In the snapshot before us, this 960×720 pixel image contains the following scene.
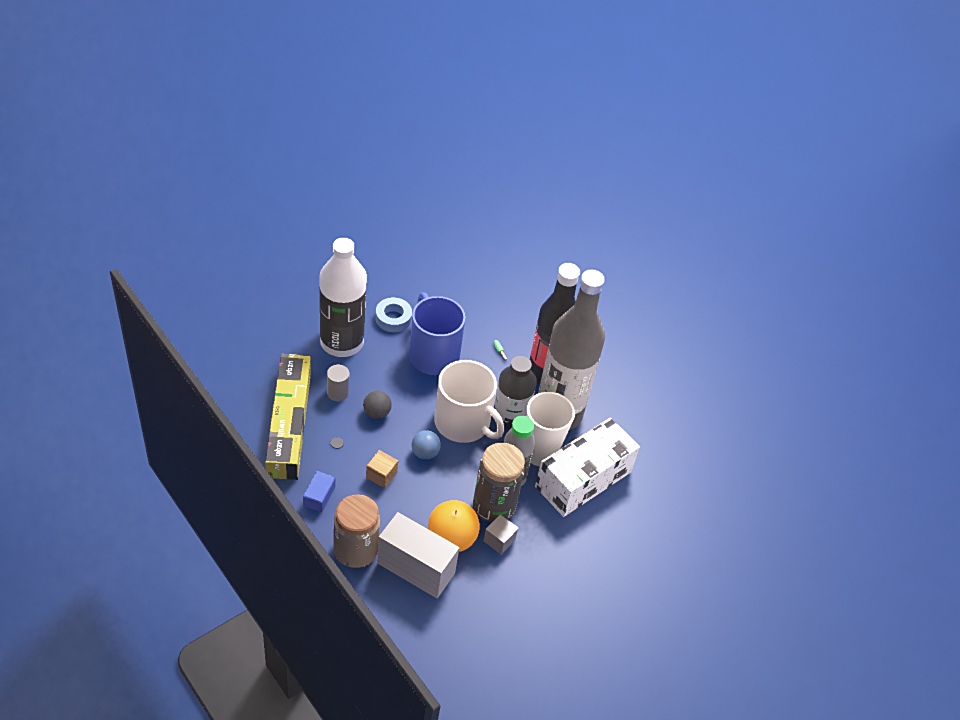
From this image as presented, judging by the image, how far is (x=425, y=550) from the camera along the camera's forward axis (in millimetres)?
1573

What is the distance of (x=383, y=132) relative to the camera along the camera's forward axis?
7.240ft

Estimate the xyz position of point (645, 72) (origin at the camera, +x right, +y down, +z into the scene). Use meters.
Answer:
(0.336, -0.584, 2.405)

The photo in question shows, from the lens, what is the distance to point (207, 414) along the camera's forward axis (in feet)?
3.83

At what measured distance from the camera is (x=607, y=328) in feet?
6.41

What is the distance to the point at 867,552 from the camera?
67.96 inches

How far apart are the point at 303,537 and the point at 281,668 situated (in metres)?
0.43

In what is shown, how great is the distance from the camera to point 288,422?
5.637ft

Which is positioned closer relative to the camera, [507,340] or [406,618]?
[406,618]

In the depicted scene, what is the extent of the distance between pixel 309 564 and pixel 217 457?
0.18m

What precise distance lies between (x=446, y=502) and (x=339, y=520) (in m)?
0.16

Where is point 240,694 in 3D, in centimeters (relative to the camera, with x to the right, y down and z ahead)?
(-30.1, 42.0, 148.6)

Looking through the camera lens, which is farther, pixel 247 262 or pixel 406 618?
pixel 247 262

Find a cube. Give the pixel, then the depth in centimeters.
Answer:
(500,534), 164.5 centimeters

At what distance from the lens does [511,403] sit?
5.753 feet

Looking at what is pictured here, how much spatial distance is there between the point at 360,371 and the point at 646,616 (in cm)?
57.6

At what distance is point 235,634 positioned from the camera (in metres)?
1.54

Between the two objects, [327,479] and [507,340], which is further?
[507,340]

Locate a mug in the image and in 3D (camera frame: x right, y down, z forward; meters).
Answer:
[440,321], at (-0.062, -0.061, 1.872)
